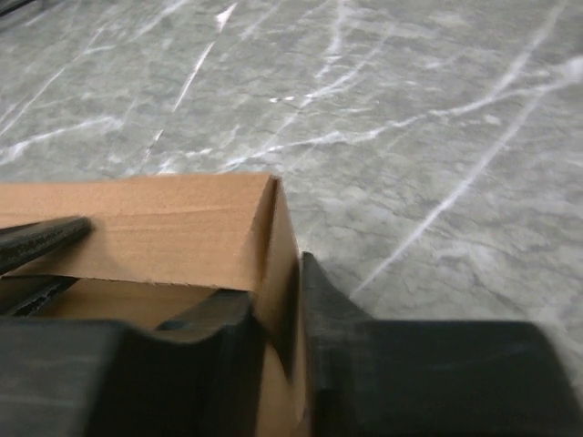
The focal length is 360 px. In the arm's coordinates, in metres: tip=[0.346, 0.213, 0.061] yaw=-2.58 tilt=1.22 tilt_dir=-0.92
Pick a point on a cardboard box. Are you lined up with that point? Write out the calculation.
Cardboard box: at (175, 238)
Where the gripper would land if lowered straight down: (285, 260)
Gap right in the image ≈ -0.024 m
Gap up in the image ≈ -0.001 m
Image right, in the arm's axes = (cos(yaw), sin(yaw)) = (cos(-2.58), sin(-2.58)) = (-0.846, -0.533)
Image up, in the arm's axes = (-sin(yaw), cos(yaw)) = (0.533, -0.846)
Move = gap right · image right + gap up · image up = -0.024 · (-0.846, -0.533) + (-0.001) · (0.533, -0.846) = (0.020, 0.014) m
Target = tip + move = (0.346, 0.213) + (0.020, 0.014) = (0.366, 0.227) m
Length of the move = √(0.020² + 0.014²) = 0.024 m
Lined up (within 0.02 m)? 0.024 ≥ 0.02, so no
